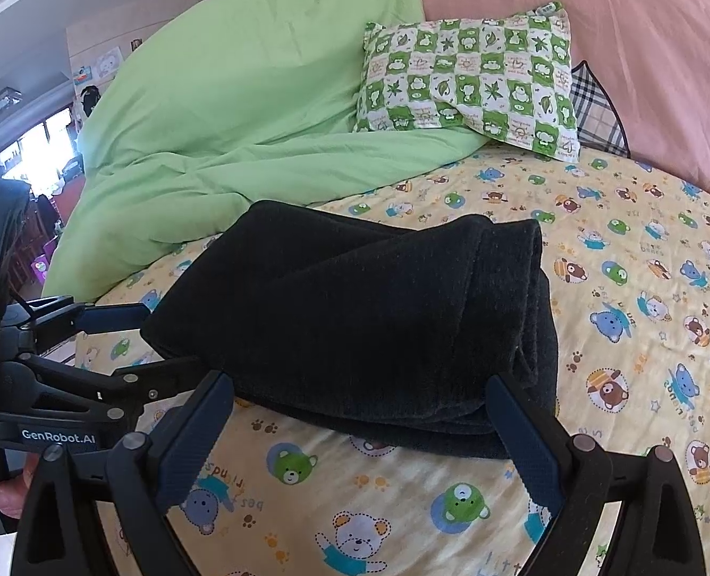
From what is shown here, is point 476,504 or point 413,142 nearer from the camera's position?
point 476,504

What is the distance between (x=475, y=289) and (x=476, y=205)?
8.41 inches

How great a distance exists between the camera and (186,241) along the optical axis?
15.10 inches

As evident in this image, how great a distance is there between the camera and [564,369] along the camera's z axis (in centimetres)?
17.2

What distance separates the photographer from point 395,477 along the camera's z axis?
0.145 meters

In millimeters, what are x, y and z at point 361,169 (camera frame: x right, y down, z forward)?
(8, -155, 409)

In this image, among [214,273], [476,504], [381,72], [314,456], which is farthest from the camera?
[381,72]

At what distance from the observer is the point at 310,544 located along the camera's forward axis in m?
0.119

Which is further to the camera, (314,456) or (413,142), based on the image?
(413,142)

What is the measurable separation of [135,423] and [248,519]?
0.250ft

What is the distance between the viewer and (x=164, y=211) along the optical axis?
0.361 m

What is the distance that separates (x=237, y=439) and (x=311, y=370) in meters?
0.070

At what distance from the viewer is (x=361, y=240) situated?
0.218m

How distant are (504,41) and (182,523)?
2.010ft

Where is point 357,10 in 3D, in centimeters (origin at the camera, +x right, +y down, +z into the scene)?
(0.4, -51.5, 44.4)

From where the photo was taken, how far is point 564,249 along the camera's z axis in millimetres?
253

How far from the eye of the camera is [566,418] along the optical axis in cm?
14.7

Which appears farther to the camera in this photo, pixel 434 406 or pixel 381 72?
pixel 381 72

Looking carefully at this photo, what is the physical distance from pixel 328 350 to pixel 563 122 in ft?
1.414

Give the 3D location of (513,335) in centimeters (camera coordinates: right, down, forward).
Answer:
(7.0, 2.1, 13.1)

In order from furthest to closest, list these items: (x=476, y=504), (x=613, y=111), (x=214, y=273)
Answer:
(x=613, y=111) > (x=214, y=273) > (x=476, y=504)

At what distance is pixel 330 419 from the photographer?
6.68 inches

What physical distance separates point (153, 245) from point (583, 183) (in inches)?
21.46
